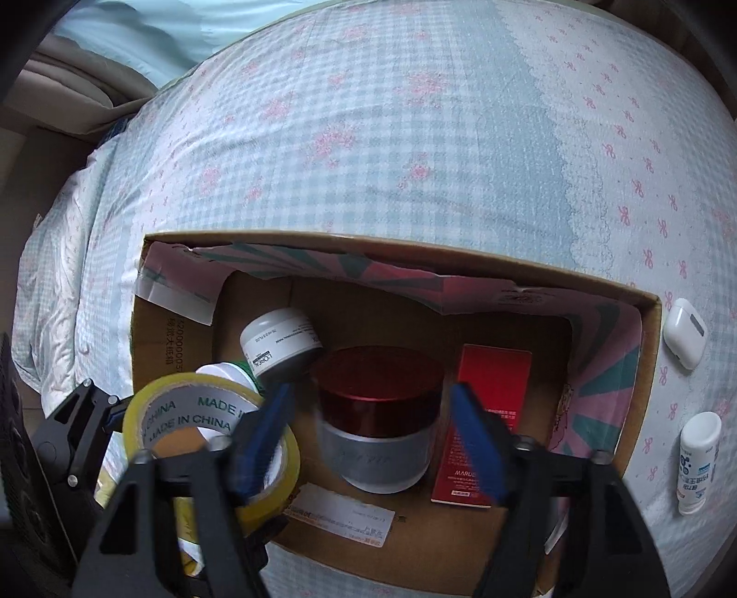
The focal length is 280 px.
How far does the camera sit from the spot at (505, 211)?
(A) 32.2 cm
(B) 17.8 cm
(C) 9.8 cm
(B)

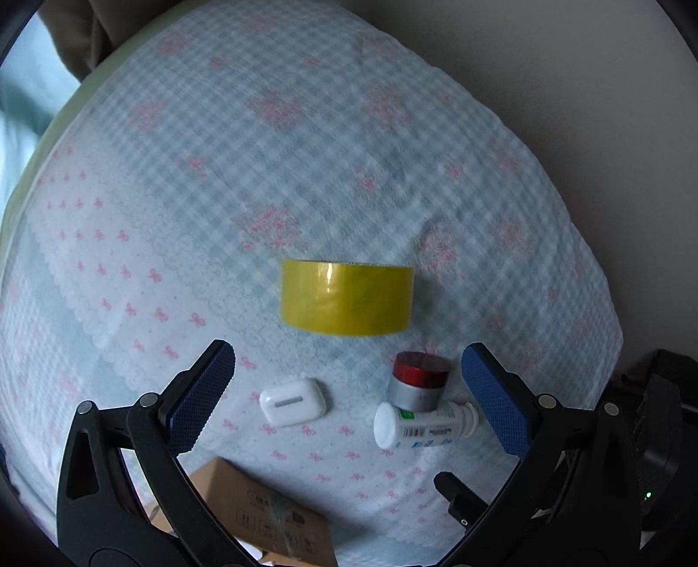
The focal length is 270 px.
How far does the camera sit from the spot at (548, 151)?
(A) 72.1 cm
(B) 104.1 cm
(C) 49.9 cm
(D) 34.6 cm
(D)

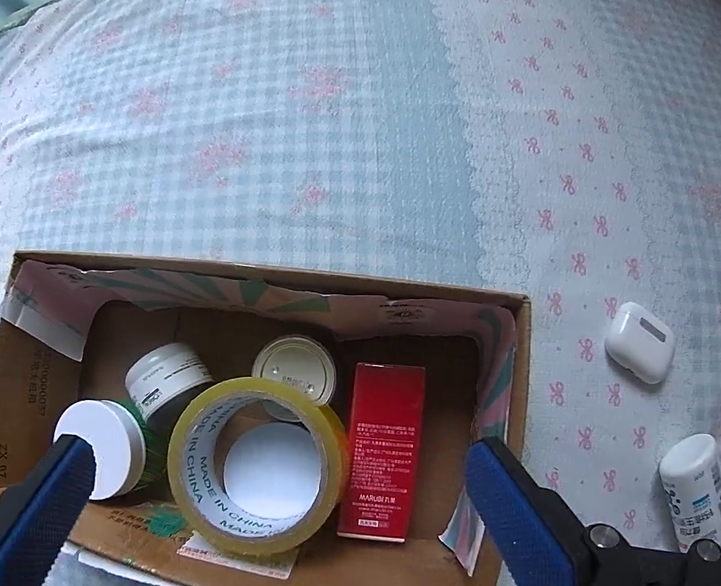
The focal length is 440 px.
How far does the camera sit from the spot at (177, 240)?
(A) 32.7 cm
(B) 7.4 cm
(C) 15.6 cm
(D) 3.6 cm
(A)

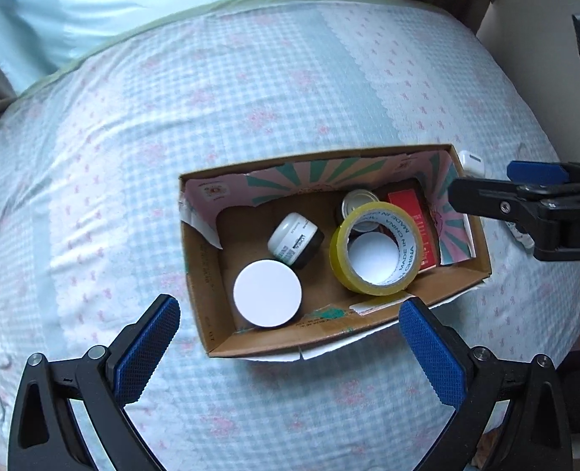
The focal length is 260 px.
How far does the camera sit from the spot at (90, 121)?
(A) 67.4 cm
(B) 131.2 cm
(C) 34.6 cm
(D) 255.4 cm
(C)

